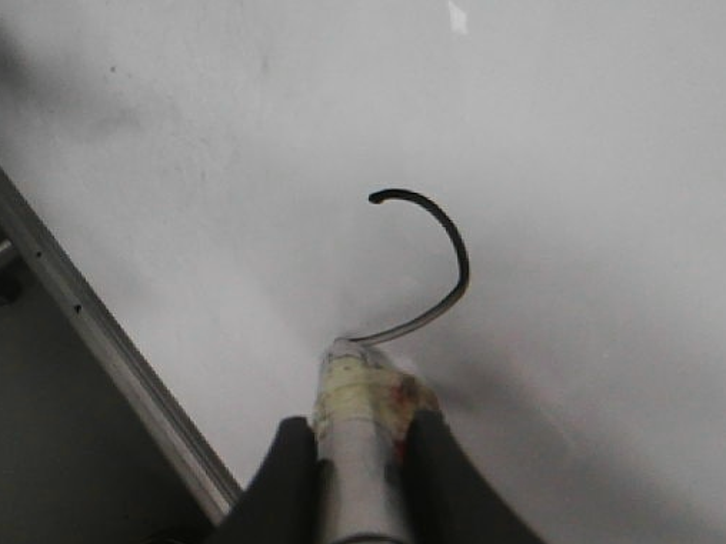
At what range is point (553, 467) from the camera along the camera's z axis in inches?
7.21

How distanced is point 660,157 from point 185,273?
16.6cm

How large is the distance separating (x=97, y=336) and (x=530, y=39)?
0.206m

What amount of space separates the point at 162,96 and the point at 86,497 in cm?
107.4

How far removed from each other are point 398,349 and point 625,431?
6.6 centimetres

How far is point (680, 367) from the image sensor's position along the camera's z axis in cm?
16.1

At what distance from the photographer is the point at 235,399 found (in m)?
0.249

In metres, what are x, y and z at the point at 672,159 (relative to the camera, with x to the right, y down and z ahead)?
(0.068, -0.025, 0.156)

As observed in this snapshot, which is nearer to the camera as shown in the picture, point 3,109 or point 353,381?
point 353,381

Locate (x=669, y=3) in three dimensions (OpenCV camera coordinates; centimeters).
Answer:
(6.6, -5.8, 15.2)

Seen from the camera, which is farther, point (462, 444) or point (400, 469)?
point (462, 444)

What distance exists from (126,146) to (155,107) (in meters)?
0.022

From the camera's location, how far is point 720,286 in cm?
15.4

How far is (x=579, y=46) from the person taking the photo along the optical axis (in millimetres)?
164

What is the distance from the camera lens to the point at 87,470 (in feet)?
3.842

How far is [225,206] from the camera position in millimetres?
238

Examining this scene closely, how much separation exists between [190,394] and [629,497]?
0.158m

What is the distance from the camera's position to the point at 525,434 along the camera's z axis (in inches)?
7.34

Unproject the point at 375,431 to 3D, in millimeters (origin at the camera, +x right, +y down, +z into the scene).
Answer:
(2, 27, 117)

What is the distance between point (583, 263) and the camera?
170 mm

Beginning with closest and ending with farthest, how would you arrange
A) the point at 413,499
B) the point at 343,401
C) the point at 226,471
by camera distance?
1. the point at 413,499
2. the point at 343,401
3. the point at 226,471

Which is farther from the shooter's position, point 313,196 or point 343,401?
point 313,196

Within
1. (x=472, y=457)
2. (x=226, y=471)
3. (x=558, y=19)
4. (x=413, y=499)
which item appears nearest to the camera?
(x=413, y=499)
